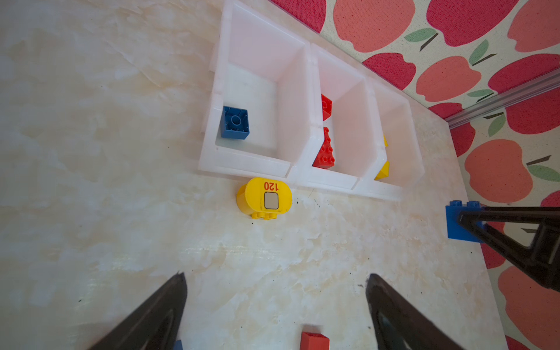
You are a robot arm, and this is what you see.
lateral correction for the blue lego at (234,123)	left
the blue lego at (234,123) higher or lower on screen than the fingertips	higher
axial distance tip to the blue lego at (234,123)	20 cm
